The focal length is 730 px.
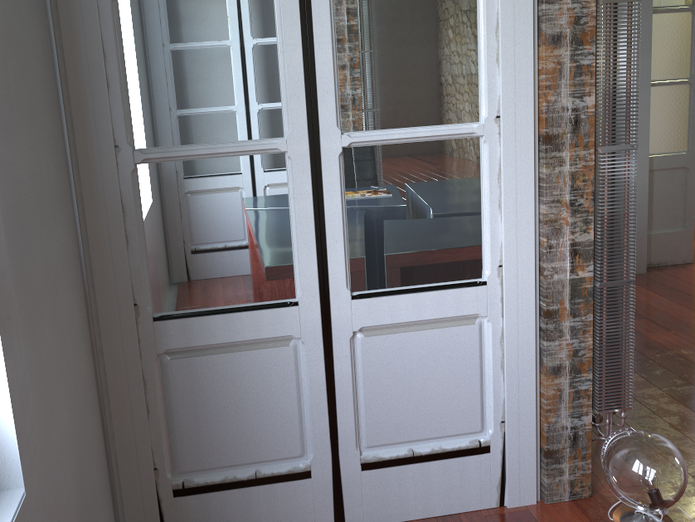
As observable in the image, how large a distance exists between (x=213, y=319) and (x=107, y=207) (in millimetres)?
416

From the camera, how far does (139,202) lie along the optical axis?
1.92 metres

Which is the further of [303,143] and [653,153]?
[653,153]

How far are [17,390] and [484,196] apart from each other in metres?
1.34

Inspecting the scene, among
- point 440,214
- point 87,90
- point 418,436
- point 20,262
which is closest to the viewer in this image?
point 20,262

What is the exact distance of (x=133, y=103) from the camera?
1.86 metres

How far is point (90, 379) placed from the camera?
6.28ft

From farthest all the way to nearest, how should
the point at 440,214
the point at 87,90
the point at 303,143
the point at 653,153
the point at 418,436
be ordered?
the point at 653,153, the point at 418,436, the point at 440,214, the point at 303,143, the point at 87,90

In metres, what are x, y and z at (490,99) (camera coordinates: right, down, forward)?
(0.39, -0.45, 2.02)

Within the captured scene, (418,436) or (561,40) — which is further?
(418,436)

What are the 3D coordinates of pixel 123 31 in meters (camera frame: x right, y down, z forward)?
(-0.57, -0.58, 1.81)

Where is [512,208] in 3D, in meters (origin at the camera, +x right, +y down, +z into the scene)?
(0.47, -0.15, 2.10)

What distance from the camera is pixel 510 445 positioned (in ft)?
7.45

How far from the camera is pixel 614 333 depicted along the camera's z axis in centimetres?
221

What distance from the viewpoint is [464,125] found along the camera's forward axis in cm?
203

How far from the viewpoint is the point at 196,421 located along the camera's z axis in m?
2.09

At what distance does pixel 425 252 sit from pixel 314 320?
368 mm

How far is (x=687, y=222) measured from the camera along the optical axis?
4.79m

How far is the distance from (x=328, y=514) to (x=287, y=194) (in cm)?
97

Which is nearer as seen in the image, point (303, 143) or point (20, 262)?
point (20, 262)

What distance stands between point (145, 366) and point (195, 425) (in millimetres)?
229

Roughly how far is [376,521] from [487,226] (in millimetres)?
949

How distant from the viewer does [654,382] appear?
124 inches
